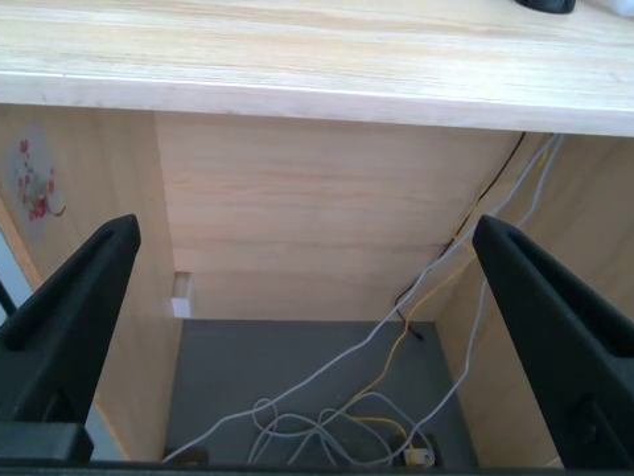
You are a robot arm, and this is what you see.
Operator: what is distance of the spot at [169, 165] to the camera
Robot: 79.2 centimetres
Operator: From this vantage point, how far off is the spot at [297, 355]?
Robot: 111.7 centimetres
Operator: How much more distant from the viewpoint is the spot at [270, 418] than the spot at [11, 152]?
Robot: 72.0 centimetres
